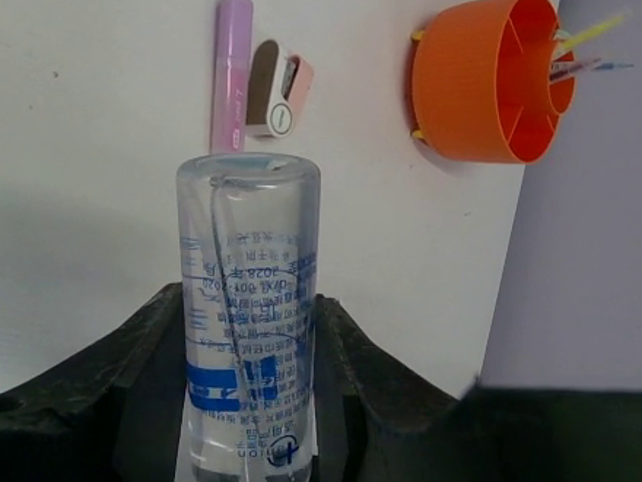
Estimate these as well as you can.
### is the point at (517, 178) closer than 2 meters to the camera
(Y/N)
Y

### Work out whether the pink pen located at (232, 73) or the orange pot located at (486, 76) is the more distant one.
orange pot

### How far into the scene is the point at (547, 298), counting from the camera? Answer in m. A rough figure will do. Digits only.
0.75

